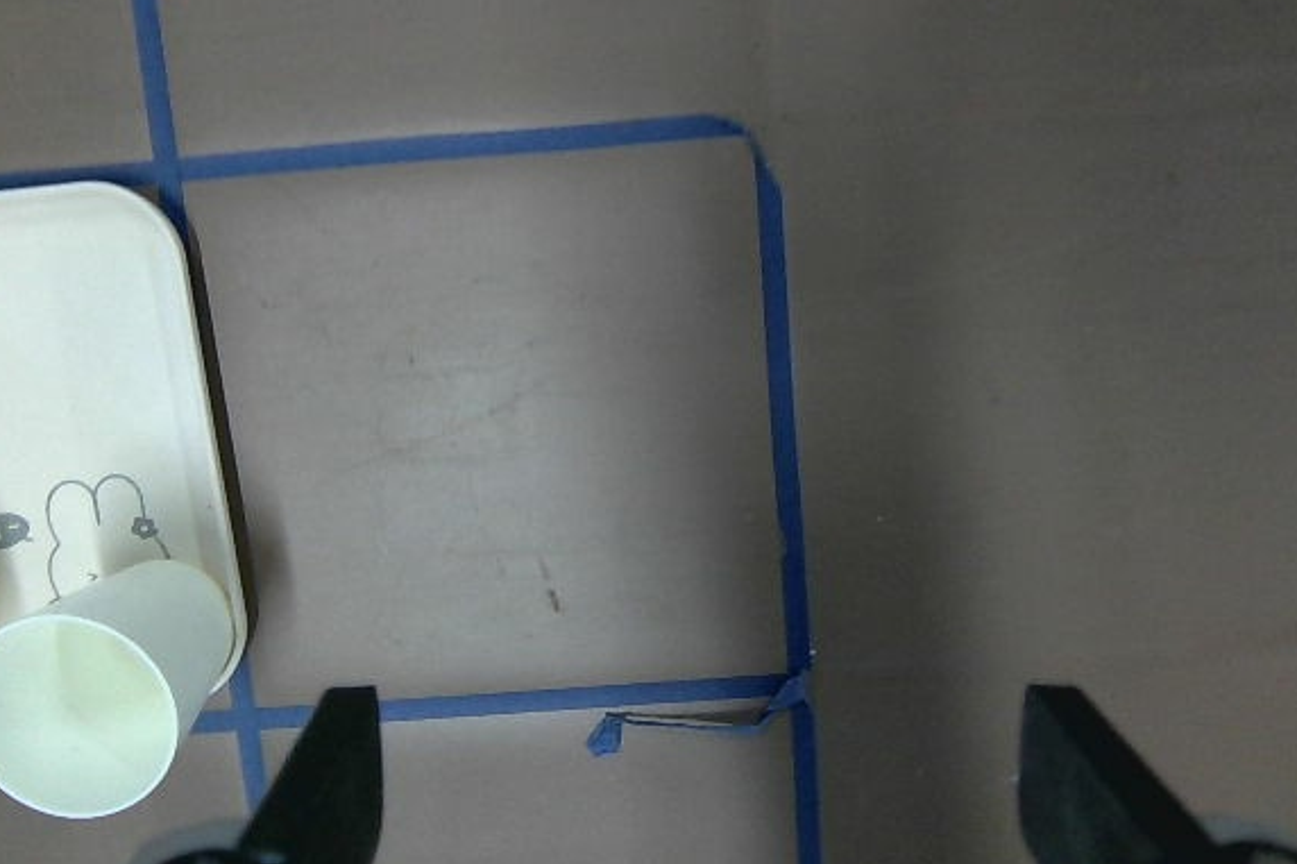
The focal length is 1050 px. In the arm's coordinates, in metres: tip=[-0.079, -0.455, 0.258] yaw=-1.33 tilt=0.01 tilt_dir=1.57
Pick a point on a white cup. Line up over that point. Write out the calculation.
White cup: at (82, 699)
Where the gripper would land: (670, 396)
Gap right in the image: about -0.240 m
Gap up in the image: about -0.114 m
Image right, in the arm's axes = (cos(yaw), sin(yaw)) = (cos(-1.33), sin(-1.33)) = (0.238, -0.971)
Image up, in the arm's axes = (-sin(yaw), cos(yaw)) = (0.971, 0.238)
Move = gap right * image right + gap up * image up = -0.240 * (0.238, -0.971) + (-0.114) * (0.971, 0.238) = (-0.168, 0.206) m
Goal = tip + move = (-0.079, -0.455) + (-0.168, 0.206) = (-0.247, -0.249) m
Length of the move = sqrt((-0.168)^2 + 0.206^2) = 0.266 m
Already lined up (within 0.02 m)? 0.266 >= 0.02, so no
